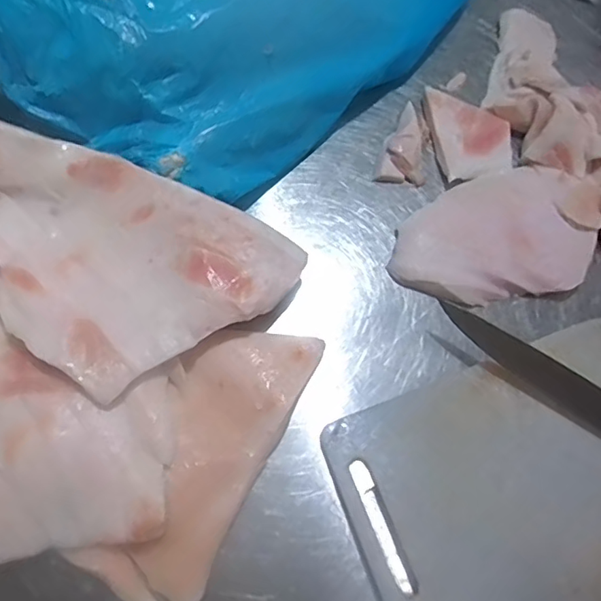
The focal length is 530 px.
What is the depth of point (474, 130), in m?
0.638
